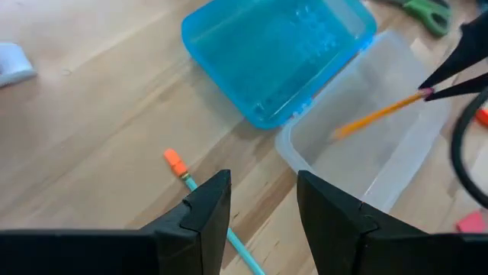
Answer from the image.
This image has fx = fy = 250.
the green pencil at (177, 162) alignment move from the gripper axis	left 7.2 cm; down 4.0 cm
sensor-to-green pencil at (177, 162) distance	22.3 cm
